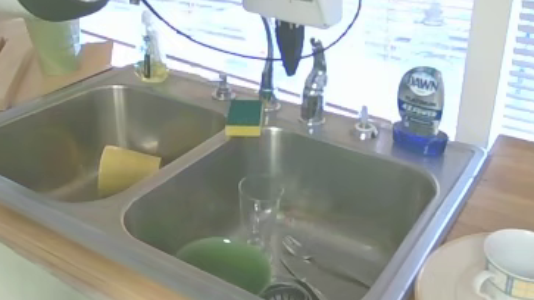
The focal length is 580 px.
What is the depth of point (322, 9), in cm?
84.1
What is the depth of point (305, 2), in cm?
86.8
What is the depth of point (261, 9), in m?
0.955
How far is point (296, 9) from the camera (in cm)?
88.8
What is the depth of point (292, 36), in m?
0.926
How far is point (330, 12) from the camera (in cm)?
84.9
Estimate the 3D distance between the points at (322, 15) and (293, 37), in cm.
9.2
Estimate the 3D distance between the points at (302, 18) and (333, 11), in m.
0.054
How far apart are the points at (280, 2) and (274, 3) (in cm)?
1.5
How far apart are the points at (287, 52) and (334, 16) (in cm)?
11.9
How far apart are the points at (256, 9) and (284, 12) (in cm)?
7.0
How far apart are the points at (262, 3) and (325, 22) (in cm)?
14.2
